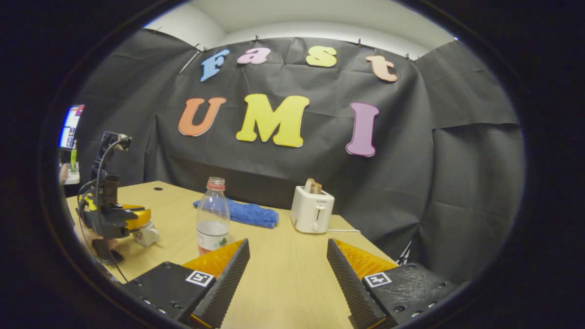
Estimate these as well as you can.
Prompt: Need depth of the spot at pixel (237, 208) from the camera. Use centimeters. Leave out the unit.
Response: 58.7

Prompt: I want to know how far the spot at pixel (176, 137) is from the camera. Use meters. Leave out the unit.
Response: 0.847

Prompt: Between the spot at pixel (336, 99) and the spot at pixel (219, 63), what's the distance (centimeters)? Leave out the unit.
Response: 97.3

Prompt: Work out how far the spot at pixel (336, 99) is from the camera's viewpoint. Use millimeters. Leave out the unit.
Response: 752

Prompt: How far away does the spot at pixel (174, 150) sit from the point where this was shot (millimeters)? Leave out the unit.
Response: 837

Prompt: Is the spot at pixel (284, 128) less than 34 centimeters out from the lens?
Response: No

